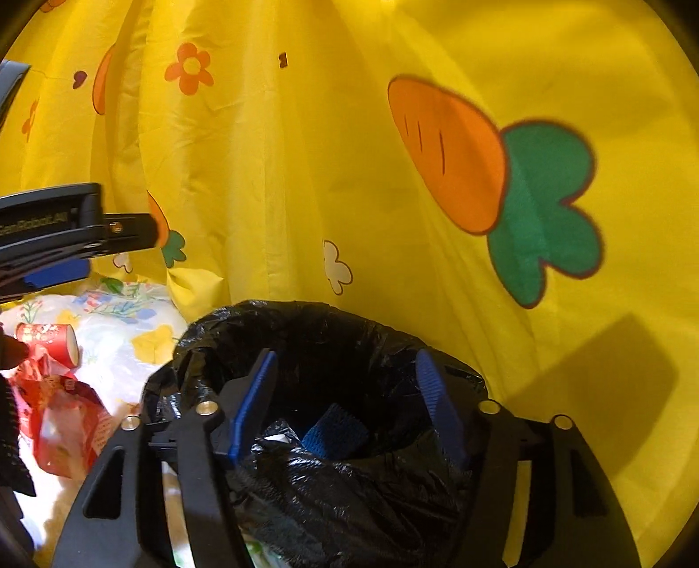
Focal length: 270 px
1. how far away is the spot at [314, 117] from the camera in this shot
24.8 cm
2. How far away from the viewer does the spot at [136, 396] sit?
19.8 cm
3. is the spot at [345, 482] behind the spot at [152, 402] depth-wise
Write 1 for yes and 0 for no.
0
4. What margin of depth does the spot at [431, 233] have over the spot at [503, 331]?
11.6 cm
